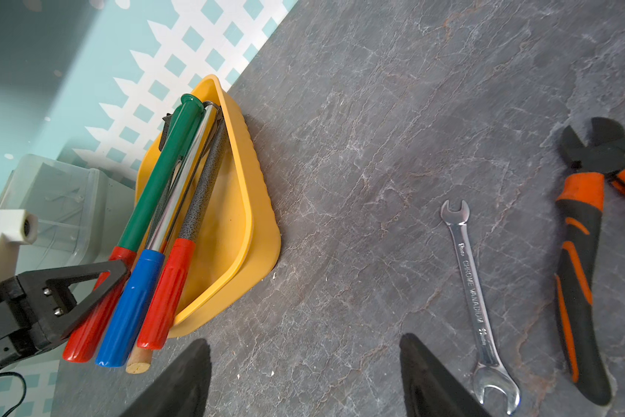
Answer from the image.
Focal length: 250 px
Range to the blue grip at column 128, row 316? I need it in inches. Roughly 10.1 in
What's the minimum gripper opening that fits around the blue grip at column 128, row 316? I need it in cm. Roughly 2.9 cm
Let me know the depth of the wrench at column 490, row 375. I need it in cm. Roughly 16.5 cm
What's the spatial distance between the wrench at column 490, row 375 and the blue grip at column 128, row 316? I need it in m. Roughly 0.317 m
